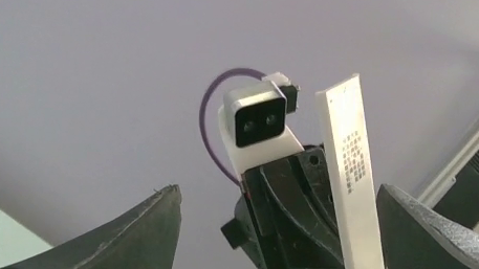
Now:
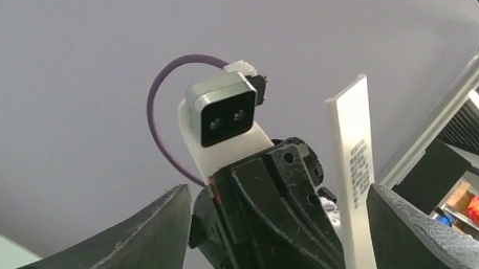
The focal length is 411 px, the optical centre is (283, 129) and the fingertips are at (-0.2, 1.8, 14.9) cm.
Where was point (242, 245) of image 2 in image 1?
[268, 238]
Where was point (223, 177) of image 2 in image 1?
[253, 174]
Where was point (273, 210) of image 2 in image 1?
[295, 205]
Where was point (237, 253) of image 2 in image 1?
[263, 246]
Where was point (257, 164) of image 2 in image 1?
[284, 164]
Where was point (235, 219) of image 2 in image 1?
[262, 213]
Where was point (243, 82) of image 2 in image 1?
[275, 89]
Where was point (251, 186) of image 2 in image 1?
[276, 183]
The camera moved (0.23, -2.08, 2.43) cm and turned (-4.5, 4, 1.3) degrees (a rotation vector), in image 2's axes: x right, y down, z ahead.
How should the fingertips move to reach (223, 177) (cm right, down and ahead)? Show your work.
In image 1: (253, 174)
Lens distortion: small
Without the rotation = (253, 174) rotated by (4.5, -4, -1.3) degrees = (225, 143)
Disparity in y = 143 - 177 = -34 px
Pixels from centre = 143 - 129 = 14 px
Depth = (focal length * move down - pixels from centre * move ahead) / disparity = (411 * (-2.08) - 14 * 2.43) / (-34) = (-854.88 - 34.02) / (-34) = -888.9 / (-34) = 26.1 cm
Right of the camera = (x - centre x) * depth / focal length = (223 - 283) * 26.1 / 411 = -3.8 cm
Down from the camera = (y - centre y) * depth / focal length = (177 - 129) * 26.1 / 411 = 3.0 cm
From the fingertips = (right, down, depth) - fingertips = (-3.8, 3.0, 26.1) - (-0.2, 1.8, 14.9) = (-3.6, 1.2, 11.2) cm
If I closed now, would that point be between the fingertips? no
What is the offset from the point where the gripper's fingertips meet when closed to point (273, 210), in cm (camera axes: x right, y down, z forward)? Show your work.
In image 1: (295, 205)
Lens distortion: small
Without the rotation = (295, 205) rotated by (4.5, -4, -1.3) degrees = (268, 172)
Disparity in y = 172 - 210 = -38 px
Pixels from centre = 172 - 129 = 43 px
Depth = (focal length * move down - pixels from centre * move ahead) / disparity = (411 * (-2.08) - 43 * 2.43) / (-38) = (-854.88 - 104.49) / (-38) = -959.37 / (-38) = 25.2 cm
Right of the camera = (x - centre x) * depth / focal length = (273 - 283) * 25.2 / 411 = -0.6 cm
Down from the camera = (y - centre y) * depth / focal length = (210 - 129) * 25.2 / 411 = 5.0 cm
From the fingertips = (right, down, depth) - fingertips = (-0.6, 5.0, 25.2) - (-0.2, 1.8, 14.9) = (-0.4, 3.2, 10.3) cm
If I closed now, would that point be between the fingertips? no
